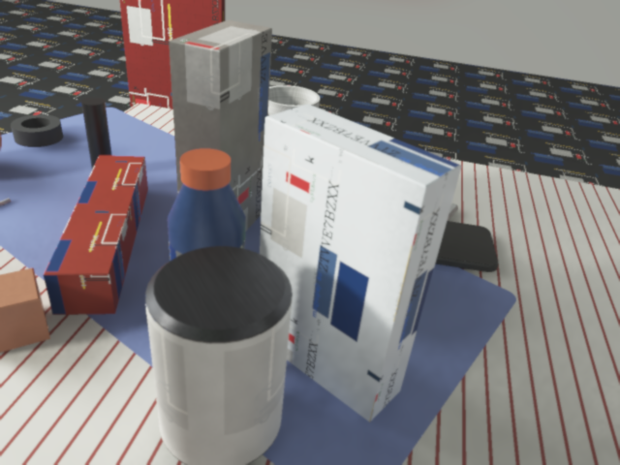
[INFO] measured depth of the box located at (98, 239) (cm): 41
[INFO] distance camera to the cylinder located at (96, 128) (cm): 54
[INFO] the spot at pixel (85, 443) z distance from camera (cm): 31
[INFO] depth to the spot at pixel (24, 333) (cm): 36
